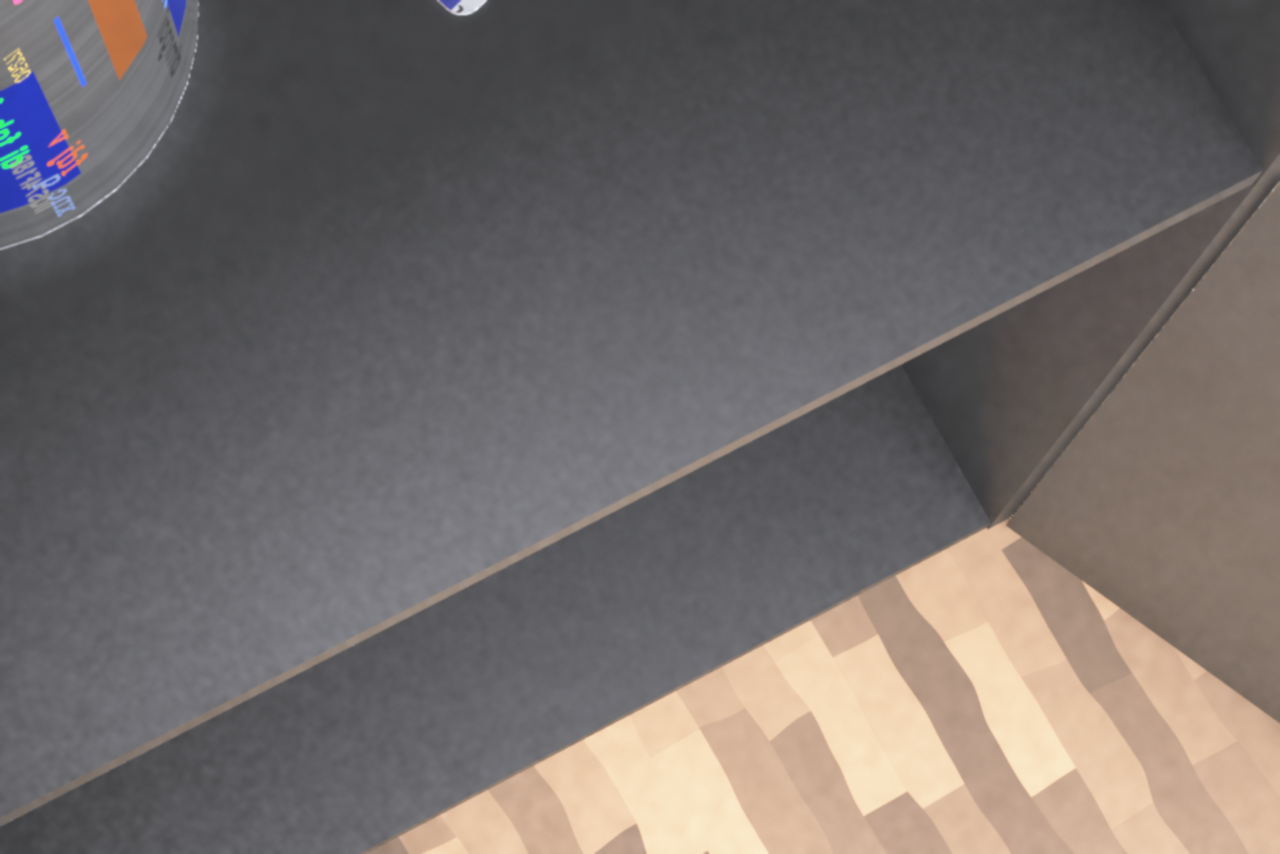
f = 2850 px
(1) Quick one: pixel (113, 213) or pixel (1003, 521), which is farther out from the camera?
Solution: Pixel (1003, 521)
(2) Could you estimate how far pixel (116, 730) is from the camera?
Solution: 403 mm
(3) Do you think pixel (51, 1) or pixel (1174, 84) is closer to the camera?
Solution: Pixel (51, 1)
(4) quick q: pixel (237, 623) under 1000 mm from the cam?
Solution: Yes
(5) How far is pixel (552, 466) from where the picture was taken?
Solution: 414 mm
